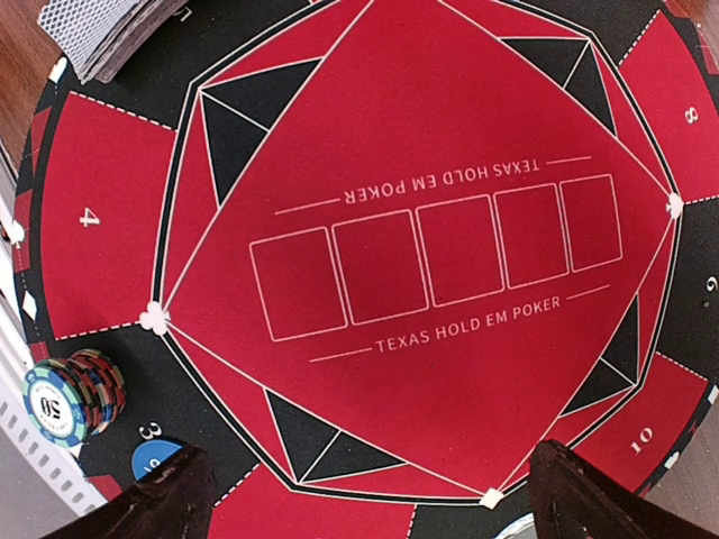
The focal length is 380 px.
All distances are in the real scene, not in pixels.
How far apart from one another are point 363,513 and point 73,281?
0.20m

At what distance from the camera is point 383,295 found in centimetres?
16.8

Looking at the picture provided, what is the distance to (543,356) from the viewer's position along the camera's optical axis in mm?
176

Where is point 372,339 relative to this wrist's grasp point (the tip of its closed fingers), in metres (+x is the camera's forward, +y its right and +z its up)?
(0.077, 0.002, 0.022)

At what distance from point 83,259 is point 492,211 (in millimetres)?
202

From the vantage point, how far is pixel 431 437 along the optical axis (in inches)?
6.95

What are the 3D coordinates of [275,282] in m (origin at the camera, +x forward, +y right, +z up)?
(0.164, -0.039, -0.007)

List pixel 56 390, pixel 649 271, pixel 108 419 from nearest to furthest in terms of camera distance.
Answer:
pixel 56 390 → pixel 108 419 → pixel 649 271

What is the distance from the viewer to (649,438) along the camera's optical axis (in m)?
0.19

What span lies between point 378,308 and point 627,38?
213 mm

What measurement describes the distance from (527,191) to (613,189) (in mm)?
55

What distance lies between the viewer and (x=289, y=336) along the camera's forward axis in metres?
0.17

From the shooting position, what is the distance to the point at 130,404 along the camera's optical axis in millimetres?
166

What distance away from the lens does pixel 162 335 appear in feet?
0.54

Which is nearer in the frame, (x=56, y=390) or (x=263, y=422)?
(x=56, y=390)

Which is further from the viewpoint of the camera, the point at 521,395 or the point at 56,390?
the point at 521,395

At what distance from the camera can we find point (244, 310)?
165mm

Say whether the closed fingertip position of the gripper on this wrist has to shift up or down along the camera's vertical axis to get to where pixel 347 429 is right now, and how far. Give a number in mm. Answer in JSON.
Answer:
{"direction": "down", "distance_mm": 25}

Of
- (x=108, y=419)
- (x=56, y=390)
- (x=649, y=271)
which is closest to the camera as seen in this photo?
(x=56, y=390)

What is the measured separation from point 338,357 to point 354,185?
77mm

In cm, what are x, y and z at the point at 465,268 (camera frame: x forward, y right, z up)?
(16.8, 4.5, -0.1)

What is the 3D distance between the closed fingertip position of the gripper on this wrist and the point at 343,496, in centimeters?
11.1

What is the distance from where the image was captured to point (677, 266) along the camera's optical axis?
6.94 inches

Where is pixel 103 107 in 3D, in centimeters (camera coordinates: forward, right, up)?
(15.0, -13.2, 8.0)

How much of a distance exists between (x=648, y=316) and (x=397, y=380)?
151 mm

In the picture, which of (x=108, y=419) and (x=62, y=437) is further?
(x=108, y=419)

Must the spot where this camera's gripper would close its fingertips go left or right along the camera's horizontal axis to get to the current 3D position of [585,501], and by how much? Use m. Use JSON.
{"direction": "right", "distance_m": 0.047}
